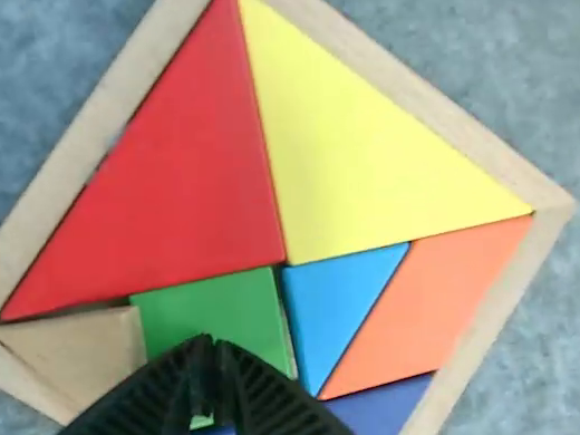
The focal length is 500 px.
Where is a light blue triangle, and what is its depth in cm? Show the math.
Pixel: (339, 307)
Opposite edges: (282, 270), (362, 320)
Size in the image = √((362 - 282)² + (320 - 270)²) = 94 px
Actual size ≈ 2.4 cm
Distance = focal length × actual size / size in the image = 500 × 2.4 / 94 = 12.8 cm
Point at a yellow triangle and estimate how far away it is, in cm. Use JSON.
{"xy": [356, 156], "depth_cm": 12.6}
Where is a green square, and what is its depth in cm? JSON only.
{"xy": [212, 307], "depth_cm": 12.2}
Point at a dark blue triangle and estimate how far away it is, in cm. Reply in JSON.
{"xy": [378, 417], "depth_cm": 13.1}
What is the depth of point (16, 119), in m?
0.12
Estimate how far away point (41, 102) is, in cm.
12.2
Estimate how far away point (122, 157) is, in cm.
11.7
